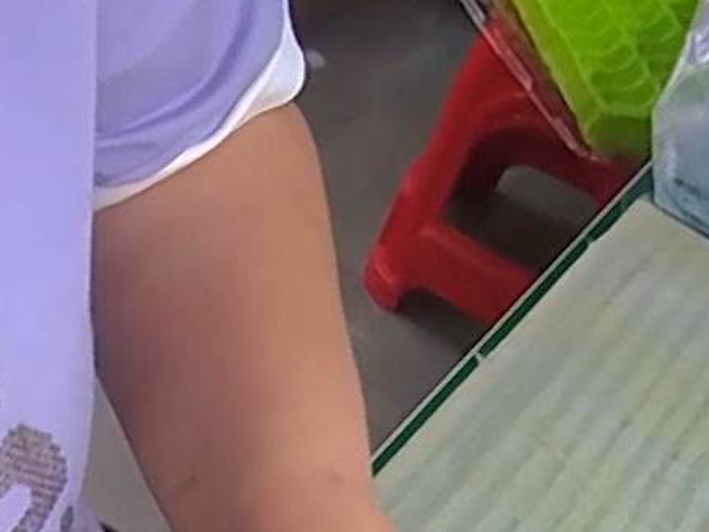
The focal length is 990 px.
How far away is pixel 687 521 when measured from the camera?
352 millimetres

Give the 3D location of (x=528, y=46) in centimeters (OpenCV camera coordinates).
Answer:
(18.3, -22.6, 105.5)

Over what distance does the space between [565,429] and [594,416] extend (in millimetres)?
16

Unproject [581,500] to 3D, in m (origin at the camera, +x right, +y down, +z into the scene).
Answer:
(0.084, 0.087, 0.354)

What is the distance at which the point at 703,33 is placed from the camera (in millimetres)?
535

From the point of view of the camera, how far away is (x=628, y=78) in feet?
3.17

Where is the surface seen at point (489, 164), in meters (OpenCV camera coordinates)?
(0.224, -0.162, 1.637)

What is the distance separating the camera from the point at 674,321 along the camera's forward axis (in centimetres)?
41.6

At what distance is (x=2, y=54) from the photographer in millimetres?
196

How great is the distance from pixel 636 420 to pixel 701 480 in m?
0.03

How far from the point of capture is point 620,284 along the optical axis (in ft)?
1.41

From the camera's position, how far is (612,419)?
1.259ft

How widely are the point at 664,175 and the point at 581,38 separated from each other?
2.017 feet

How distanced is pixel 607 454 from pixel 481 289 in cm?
92.0

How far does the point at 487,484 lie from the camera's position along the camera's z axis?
1.158 feet

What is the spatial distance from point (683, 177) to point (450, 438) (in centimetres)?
20.4

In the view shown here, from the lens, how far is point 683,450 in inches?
14.91
